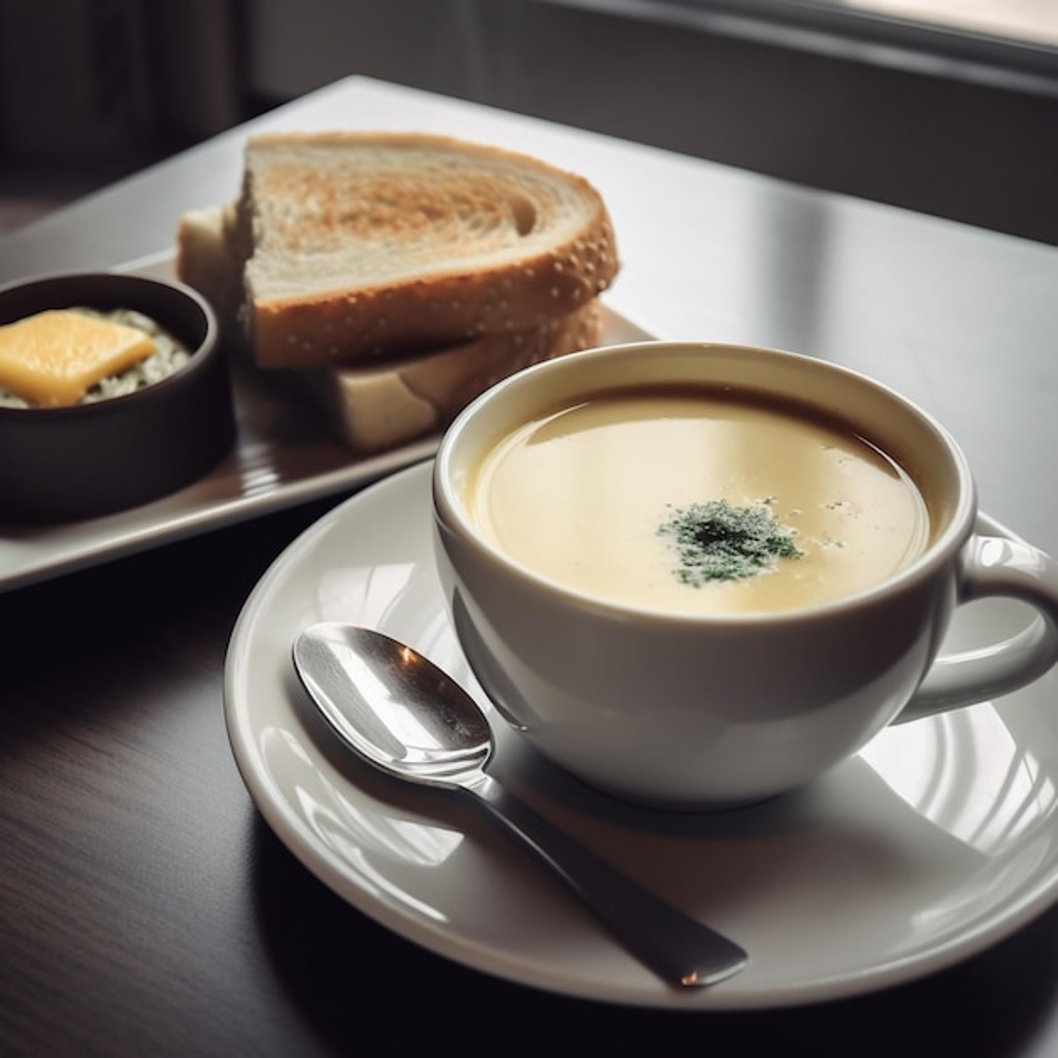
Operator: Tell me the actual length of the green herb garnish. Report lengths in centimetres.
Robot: Roughly 2.7 cm.
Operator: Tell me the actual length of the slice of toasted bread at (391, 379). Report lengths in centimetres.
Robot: Roughly 12.2 cm.
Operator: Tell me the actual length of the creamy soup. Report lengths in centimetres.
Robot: Roughly 9.8 cm.
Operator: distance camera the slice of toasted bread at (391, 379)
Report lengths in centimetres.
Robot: Roughly 59.8 cm.
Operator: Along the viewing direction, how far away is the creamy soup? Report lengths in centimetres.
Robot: Roughly 45.1 cm.
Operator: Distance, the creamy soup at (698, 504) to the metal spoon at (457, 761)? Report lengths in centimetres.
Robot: Roughly 7.4 cm.
